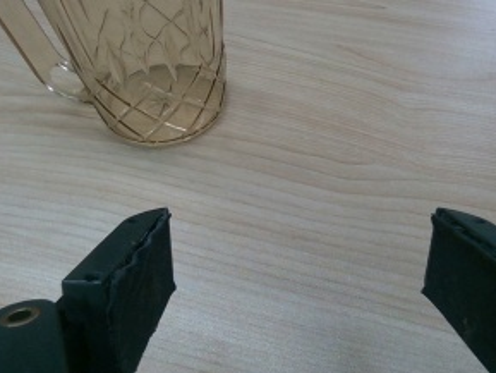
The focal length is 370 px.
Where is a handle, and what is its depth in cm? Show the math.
Pixel: (26, 28)
Endpoints: (25, 59), (48, 41)
Size in pixels = sqrt((48 - 25)^2 + (59 - 41)^2) = 29 px
Actual size: about 1.5 cm
Distance from the camera = focal length * actual size / size in pixels = 370 * 1.5 / 29 = 19.1 cm
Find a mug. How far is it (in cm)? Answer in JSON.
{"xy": [143, 45], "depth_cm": 15.2}
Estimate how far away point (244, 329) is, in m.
0.141
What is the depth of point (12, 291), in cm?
14.9
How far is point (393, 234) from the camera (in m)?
0.164
